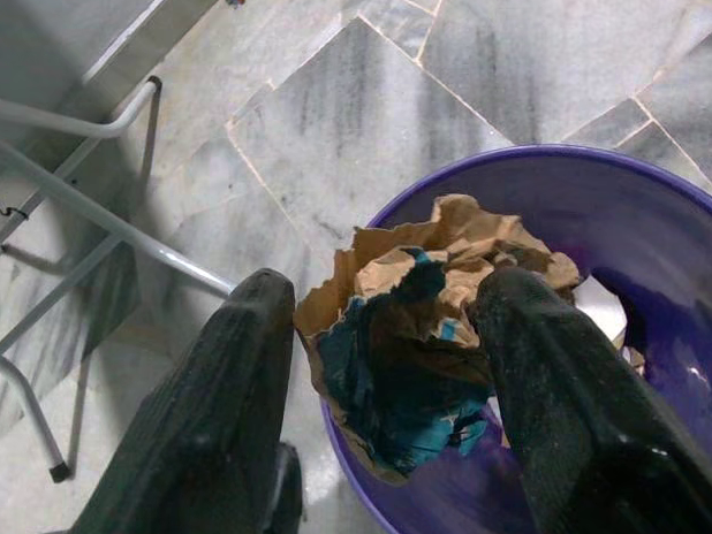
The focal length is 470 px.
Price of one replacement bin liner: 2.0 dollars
<question>How do the spot at pixel column 461, row 267 and the spot at pixel column 205, row 14 compare, which is closer to the camera?</question>
<answer>The spot at pixel column 461, row 267</answer>
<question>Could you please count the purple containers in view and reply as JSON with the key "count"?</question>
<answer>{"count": 1}</answer>
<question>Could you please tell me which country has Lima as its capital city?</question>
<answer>Lima is the capital city of Peru.</answer>
<question>What depth would a depth sensor at the camera report for the crumpled brown paper wad near column 426, row 285? No need to be exact.</question>
<answer>107 millimetres</answer>
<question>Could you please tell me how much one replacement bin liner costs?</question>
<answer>2.0 dollars</answer>
<question>What's the camera depth reading for the spot at pixel column 529, row 123? No need to be exact.</question>
<answer>652 millimetres</answer>
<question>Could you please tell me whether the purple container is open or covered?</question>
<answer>The purple container is open at the top.</answer>
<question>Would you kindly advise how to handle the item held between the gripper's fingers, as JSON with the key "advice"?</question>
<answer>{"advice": "Grip it gently but securely, as it is thin paper that can tear, and release it over the open container."}</answer>
